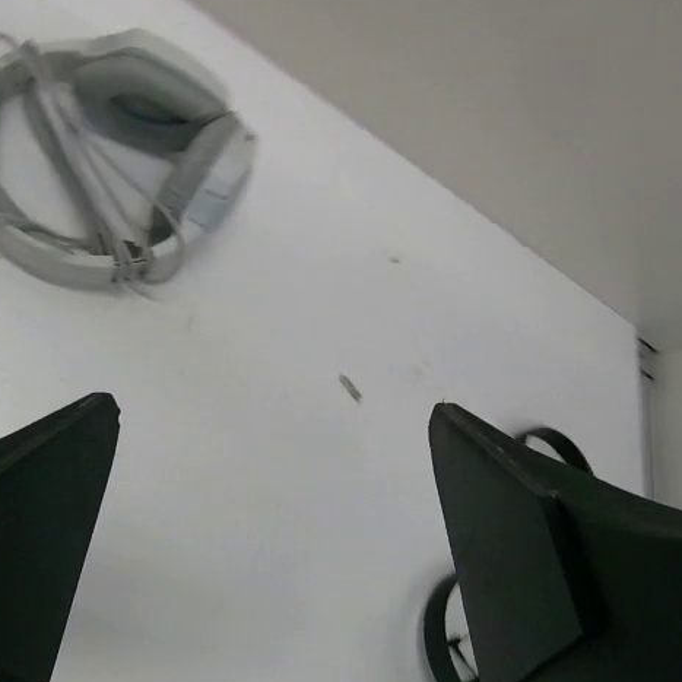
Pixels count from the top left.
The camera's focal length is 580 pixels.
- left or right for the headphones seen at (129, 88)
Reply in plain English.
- From the hand's current position, the headphones seen at (129, 88) is to the left.
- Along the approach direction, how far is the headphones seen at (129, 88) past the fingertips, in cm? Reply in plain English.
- Along the tool axis, the headphones seen at (129, 88) sits beyond the tool tip by 34.3 centimeters.
